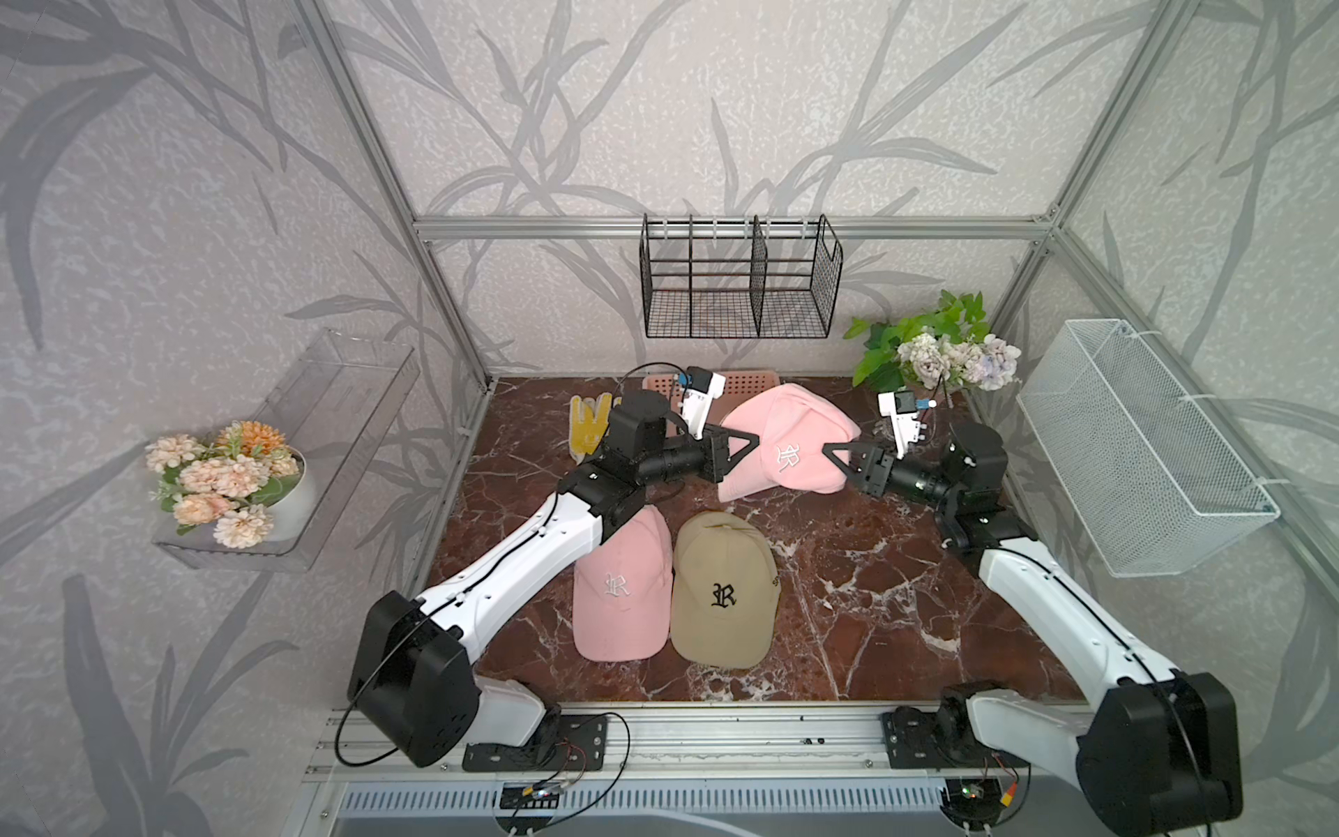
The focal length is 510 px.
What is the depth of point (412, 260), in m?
0.984
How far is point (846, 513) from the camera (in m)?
1.002
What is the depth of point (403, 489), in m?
0.965
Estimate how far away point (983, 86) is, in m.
0.811
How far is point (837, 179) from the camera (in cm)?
92.0
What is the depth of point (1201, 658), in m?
0.704
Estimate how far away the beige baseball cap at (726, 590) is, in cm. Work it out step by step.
True size ≈ 18.7 cm
Edge pixels: (671, 590), (780, 590)
Size in pixels = 780 − 671 = 109 px
Depth = focal length × true size / size in pixels = 510 × 18.7 / 109 = 87.5 cm
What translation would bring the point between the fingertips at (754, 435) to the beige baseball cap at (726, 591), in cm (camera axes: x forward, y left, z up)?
9.9, 3.7, -25.5
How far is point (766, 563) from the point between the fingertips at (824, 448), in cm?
23.8
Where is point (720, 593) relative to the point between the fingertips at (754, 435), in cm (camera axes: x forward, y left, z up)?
9.5, 4.7, -25.8
